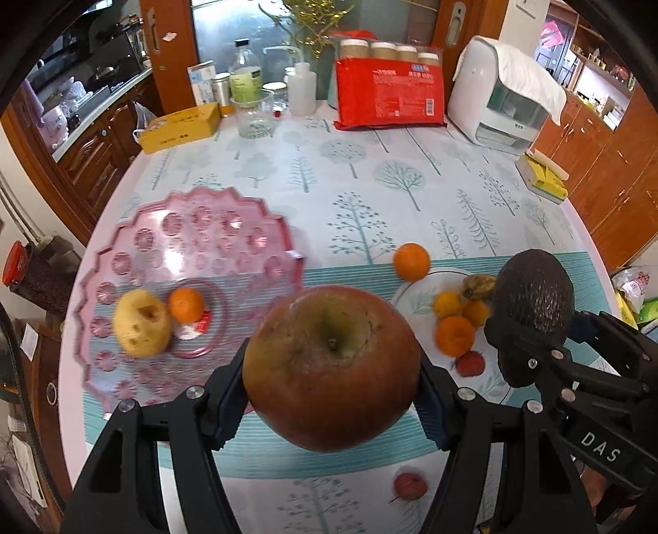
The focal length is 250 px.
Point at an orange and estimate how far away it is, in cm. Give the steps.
Position in the image: (410, 258)
Edges: (411, 242), (411, 281)
Apparent size = 281 - 242 = 39 px
Physical size: about 4.4 cm
Distance = focal length * physical size / apparent size = 250 * 4.4 / 39 = 28.2 cm
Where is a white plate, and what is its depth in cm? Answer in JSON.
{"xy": [414, 299], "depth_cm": 28.5}
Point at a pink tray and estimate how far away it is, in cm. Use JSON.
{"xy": [220, 243], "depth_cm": 27.6}
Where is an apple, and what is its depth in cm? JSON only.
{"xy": [332, 366], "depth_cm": 6.8}
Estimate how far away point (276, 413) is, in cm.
7.0
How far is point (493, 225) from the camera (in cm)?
35.7
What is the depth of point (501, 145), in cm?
48.6
